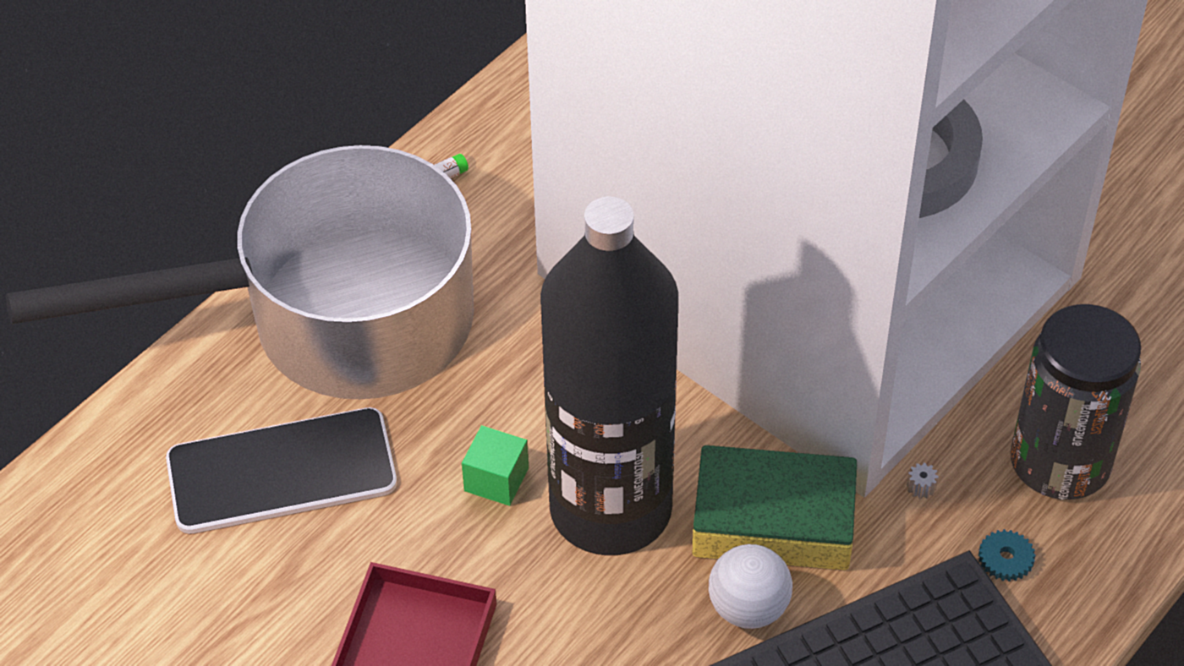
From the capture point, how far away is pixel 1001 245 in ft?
5.868

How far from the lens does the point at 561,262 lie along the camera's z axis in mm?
1470

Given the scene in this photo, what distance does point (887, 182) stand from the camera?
1419 millimetres

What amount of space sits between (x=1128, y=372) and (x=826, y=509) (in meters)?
0.225

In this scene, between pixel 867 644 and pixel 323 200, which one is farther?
pixel 323 200

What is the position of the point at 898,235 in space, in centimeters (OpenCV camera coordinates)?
(19.0, -6.0, 144.4)

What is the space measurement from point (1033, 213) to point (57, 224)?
4.694 ft

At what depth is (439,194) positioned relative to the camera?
1754 millimetres

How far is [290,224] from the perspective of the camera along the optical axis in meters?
1.780

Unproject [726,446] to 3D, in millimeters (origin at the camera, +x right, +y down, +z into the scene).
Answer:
(95, 80, 1647)

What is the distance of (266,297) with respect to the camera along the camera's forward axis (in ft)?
5.462

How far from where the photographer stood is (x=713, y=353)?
168.7 cm

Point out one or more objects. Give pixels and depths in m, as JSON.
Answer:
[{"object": "gear", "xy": [1004, 565], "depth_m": 1.620}, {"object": "jar", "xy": [1076, 401], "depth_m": 1.567}]

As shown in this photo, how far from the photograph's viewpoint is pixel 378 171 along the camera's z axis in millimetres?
1769

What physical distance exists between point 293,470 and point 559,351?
29.0 centimetres

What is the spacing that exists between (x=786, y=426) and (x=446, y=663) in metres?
0.302

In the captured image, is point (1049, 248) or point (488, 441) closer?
point (488, 441)

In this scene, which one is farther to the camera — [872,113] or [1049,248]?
[1049,248]
